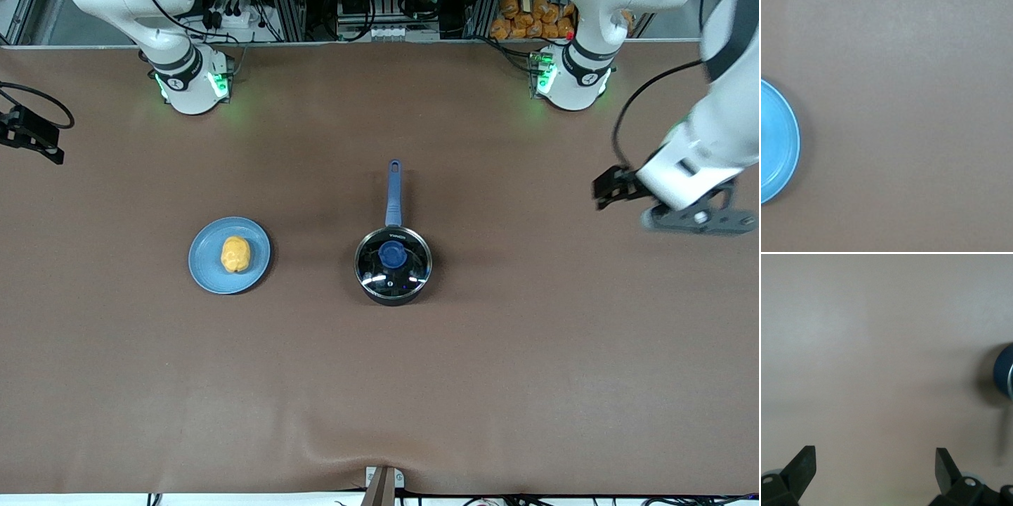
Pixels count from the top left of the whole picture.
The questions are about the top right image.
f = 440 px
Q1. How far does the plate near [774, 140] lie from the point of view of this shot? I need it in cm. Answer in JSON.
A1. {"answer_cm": 60.9}

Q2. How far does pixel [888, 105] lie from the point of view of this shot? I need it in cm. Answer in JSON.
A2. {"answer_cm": 63.4}

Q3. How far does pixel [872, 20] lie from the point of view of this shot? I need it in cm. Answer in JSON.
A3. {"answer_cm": 61.4}

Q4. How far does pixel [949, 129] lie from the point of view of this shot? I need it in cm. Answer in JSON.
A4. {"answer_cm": 65.0}

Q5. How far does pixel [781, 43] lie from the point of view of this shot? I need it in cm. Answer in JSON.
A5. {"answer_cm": 60.1}

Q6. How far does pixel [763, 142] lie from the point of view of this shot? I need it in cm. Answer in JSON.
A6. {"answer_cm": 60.9}

